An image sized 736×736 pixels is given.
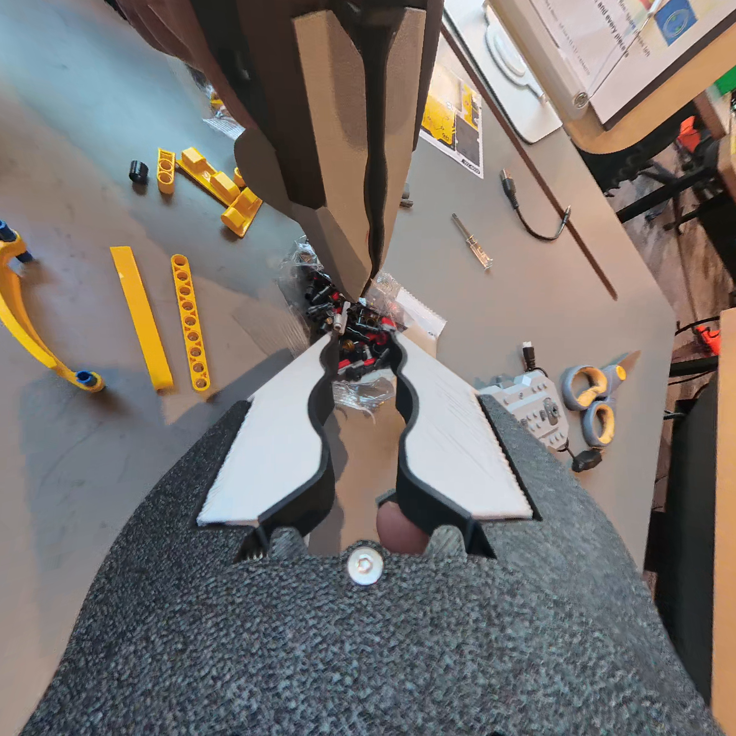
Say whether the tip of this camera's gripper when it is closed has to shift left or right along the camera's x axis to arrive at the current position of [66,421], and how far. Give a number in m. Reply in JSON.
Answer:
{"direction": "left", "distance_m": 0.126}

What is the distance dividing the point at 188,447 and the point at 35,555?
6.0 centimetres

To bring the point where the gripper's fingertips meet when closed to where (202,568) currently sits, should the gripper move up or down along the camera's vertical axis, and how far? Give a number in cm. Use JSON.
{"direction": "down", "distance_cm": 4.9}

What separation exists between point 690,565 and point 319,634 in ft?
1.55

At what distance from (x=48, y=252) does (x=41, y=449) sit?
0.286ft

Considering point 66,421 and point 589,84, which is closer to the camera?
point 66,421

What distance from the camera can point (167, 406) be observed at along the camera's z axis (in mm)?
148

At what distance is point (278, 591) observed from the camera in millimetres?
48

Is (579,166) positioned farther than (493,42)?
Yes

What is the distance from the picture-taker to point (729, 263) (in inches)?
49.89

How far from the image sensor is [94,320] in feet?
0.47

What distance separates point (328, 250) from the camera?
11.8cm

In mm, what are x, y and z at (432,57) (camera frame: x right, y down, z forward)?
(23, -112, 112)

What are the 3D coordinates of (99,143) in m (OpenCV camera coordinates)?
(-0.137, -0.115, 0.158)

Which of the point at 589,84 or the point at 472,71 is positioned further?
the point at 472,71

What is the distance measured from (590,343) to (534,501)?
15.15 inches

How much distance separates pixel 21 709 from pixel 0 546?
55 mm

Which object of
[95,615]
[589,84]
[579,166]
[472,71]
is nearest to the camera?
[95,615]

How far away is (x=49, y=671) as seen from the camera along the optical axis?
112 millimetres

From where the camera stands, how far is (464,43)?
14.85 inches

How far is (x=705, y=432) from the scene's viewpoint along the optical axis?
0.40 m

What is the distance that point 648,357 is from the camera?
0.45 m

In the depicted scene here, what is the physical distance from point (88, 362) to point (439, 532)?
16.2 cm

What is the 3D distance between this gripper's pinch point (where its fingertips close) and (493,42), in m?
0.50

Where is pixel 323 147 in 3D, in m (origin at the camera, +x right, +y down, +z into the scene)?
(-0.013, -0.063, 0.088)

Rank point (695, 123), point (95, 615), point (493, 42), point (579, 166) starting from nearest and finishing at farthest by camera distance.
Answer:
point (95, 615), point (493, 42), point (579, 166), point (695, 123)

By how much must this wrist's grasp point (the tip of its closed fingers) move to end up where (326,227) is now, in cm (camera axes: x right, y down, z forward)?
(-1.4, -3.5, -4.6)
